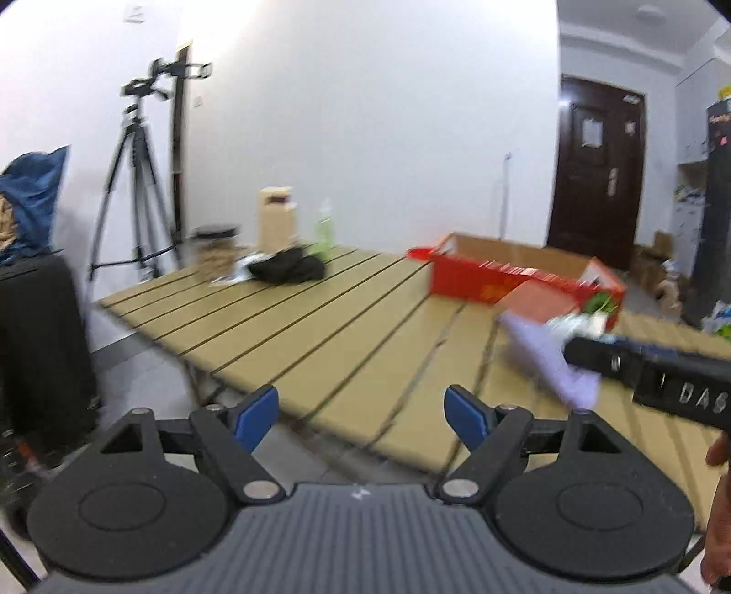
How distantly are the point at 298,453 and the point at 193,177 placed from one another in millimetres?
2747

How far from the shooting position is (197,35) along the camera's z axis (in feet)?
6.96

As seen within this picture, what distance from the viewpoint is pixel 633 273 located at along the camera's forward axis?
2.75m

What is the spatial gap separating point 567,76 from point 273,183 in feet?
10.96

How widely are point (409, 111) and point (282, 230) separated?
51.91 inches

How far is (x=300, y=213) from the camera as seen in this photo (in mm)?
2170

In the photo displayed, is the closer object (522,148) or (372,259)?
(372,259)

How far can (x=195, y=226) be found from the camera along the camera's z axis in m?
2.84

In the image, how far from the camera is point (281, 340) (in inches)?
15.28

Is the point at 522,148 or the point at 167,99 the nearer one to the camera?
the point at 167,99

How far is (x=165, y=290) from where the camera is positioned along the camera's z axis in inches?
20.64

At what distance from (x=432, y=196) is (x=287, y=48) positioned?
1.46 m

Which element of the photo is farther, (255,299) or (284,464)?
(284,464)

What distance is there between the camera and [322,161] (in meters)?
1.97

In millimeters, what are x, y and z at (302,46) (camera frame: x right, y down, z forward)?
(-375, -1699, 1738)

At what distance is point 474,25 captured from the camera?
4.084ft

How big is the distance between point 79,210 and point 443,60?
1787 millimetres

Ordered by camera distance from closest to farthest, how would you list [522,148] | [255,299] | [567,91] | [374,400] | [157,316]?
[374,400] < [157,316] < [255,299] < [522,148] < [567,91]

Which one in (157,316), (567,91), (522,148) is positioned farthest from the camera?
(567,91)

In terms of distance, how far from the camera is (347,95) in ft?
5.68

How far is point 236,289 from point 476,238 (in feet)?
1.62

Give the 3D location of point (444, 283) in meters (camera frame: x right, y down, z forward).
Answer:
(0.136, -0.035, 0.534)

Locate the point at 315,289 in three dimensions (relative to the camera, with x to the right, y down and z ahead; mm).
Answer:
(-71, -27, 551)
